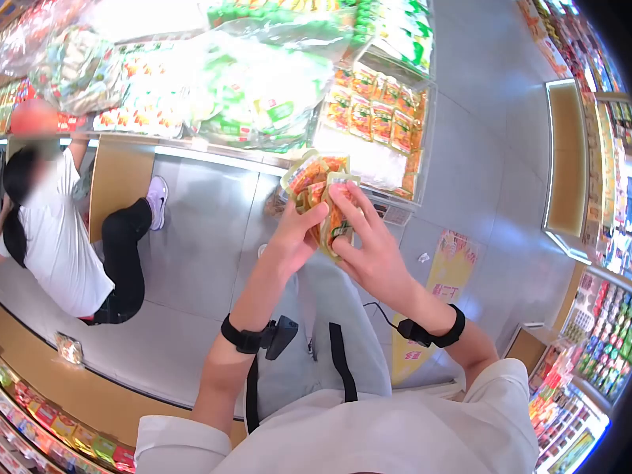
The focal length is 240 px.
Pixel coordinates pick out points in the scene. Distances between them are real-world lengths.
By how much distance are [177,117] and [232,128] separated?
13.1 centimetres

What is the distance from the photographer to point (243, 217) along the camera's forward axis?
114.2cm

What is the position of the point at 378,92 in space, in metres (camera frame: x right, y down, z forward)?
(0.153, -0.331, 0.479)

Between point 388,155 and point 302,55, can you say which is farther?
point 388,155

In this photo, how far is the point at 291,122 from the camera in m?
0.417

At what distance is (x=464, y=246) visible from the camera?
148.5cm

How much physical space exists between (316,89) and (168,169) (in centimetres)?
92.4

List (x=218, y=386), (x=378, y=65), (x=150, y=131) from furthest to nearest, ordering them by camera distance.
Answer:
(x=378, y=65)
(x=150, y=131)
(x=218, y=386)

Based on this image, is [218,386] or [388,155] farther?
[388,155]

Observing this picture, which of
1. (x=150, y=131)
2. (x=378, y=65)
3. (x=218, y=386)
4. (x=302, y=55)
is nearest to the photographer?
(x=218, y=386)

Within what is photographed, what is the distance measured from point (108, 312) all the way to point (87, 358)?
131.5 centimetres

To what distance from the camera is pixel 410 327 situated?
13.06 inches

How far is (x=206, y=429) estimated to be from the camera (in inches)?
7.09

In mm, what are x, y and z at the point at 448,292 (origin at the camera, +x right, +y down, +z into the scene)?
(984, 393, 1558)

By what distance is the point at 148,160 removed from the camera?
87.0 centimetres

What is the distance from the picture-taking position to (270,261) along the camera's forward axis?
0.961 ft

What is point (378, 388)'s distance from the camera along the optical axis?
41.7cm

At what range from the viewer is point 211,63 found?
1.000 ft

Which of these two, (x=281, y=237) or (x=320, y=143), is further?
(x=320, y=143)

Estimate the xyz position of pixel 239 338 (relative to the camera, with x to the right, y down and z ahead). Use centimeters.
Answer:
(-9.7, 13.4, 28.7)

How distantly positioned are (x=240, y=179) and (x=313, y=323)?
75.6 centimetres

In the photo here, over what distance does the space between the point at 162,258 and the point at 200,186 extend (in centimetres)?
44.2

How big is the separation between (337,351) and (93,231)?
82.5 cm
